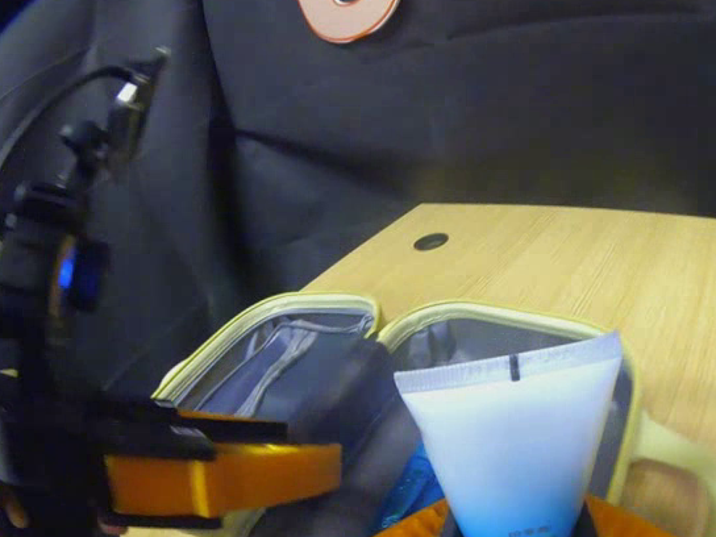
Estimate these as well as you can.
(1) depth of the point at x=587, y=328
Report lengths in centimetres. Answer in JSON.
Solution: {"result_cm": 25}
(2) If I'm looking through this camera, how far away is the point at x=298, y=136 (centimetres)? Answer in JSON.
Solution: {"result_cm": 80}
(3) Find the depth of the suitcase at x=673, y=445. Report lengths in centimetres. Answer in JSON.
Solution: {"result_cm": 17}
